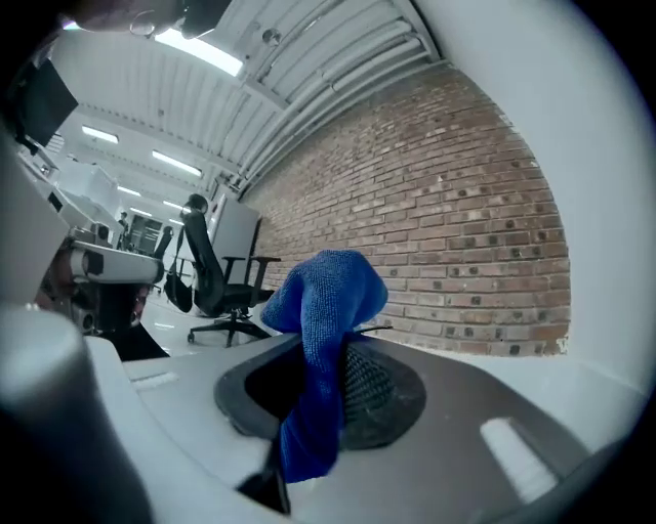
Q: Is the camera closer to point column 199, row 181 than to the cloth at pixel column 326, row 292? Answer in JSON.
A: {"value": false}
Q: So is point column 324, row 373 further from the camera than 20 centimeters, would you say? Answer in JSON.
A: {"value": false}
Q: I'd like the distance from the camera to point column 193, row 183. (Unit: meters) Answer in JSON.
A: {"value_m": 3.204}
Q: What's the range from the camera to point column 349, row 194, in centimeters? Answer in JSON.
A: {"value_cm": 102.4}
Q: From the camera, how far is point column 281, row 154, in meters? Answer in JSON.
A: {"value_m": 2.124}
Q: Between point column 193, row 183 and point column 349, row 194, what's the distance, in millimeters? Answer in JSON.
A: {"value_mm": 4586}
